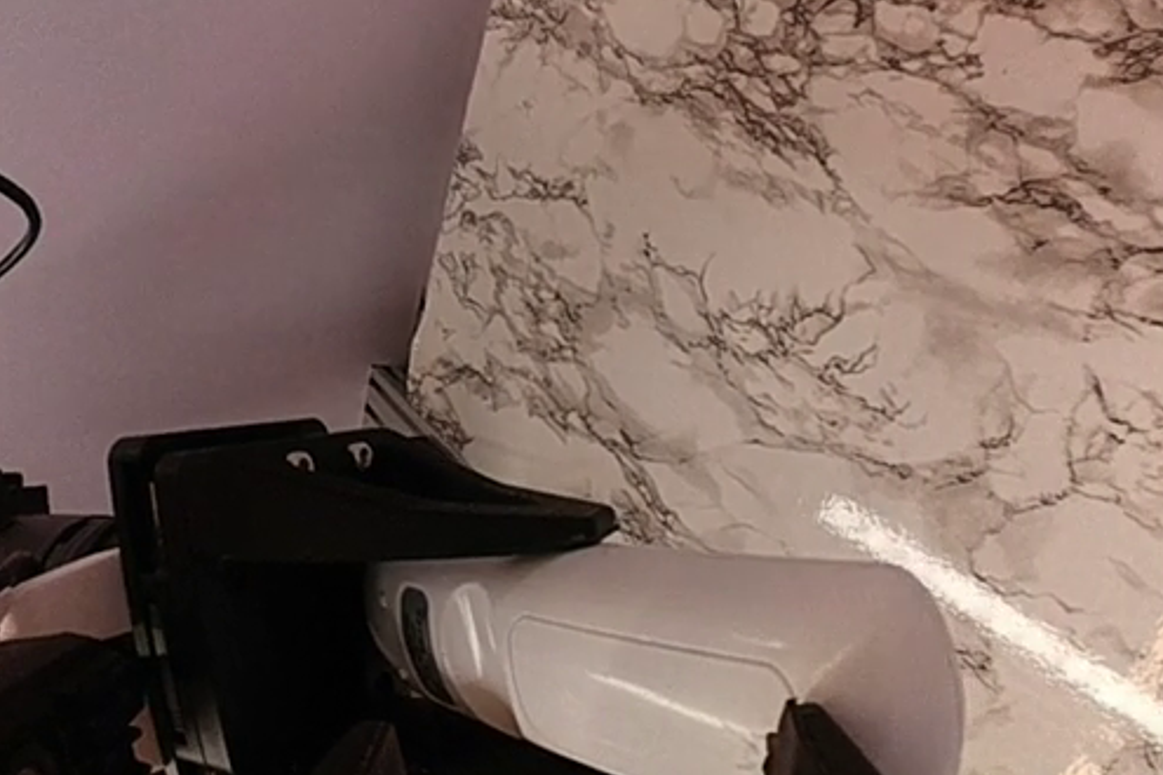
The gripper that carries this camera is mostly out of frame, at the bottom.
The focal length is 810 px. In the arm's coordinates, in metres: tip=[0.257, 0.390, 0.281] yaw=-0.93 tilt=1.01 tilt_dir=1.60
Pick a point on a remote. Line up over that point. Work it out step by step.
Remote: pixel (659, 658)
Going straight down, the gripper lands at: (700, 708)
Offset right in the picture ≈ -0.009 m
Offset up in the picture ≈ 0.006 m
Picture right, in the arm's axes = (cos(yaw), sin(yaw)) = (cos(-0.93), sin(-0.93)) = (0.598, -0.802)
Picture up, in the arm's axes = (-sin(yaw), cos(yaw)) = (0.802, 0.598)
Move = offset right × picture right + offset up × picture up = -0.009 × (0.598, -0.802) + 0.006 × (0.802, 0.598) = (-0.001, 0.011) m
Target = tip + move = (0.257, 0.390) + (-0.001, 0.011) = (0.256, 0.401) m
Length of the move = √((-0.001)² + 0.011²) = 0.011 m
Already lined up (within 0.02 m)? 0.011 < 0.02, so yes
